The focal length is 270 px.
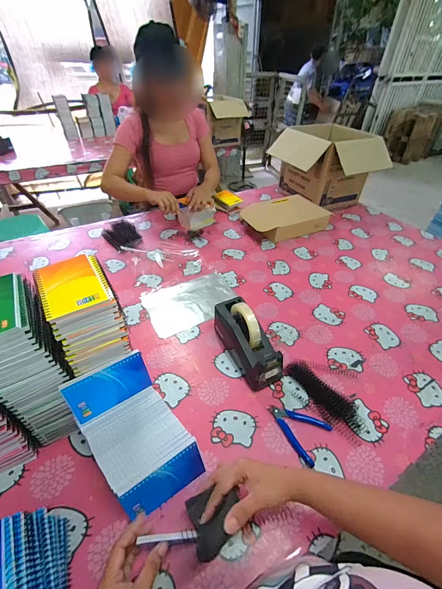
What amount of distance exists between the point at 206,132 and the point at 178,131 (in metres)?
0.131

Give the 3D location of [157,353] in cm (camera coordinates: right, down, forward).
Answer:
(-15.6, 14.6, 65.3)

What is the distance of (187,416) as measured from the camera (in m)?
0.542

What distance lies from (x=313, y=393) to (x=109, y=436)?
0.407 m

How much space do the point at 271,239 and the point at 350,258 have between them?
11.67 inches

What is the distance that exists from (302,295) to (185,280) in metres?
0.372

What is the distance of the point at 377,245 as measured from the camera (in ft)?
3.458

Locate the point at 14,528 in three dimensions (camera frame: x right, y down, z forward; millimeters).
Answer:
(-249, 283, 322)

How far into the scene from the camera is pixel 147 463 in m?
0.416

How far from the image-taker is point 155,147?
1.115m

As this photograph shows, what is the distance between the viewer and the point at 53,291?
391mm

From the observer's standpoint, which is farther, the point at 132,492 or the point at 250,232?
the point at 250,232

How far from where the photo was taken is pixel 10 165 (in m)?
1.828

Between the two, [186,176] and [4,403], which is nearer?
[4,403]

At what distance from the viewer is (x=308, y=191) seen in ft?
4.046

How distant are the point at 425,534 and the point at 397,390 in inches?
13.25

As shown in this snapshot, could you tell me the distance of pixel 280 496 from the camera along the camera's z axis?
34.0 cm

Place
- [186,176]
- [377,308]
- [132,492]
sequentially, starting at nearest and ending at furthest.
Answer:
[132,492] → [377,308] → [186,176]

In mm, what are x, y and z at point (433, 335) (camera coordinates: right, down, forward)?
(559, 108, 700)

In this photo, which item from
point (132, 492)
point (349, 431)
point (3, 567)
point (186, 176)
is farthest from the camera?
point (186, 176)

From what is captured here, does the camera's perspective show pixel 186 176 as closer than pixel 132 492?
No

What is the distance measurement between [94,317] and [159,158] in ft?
3.194

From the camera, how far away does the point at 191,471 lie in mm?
455
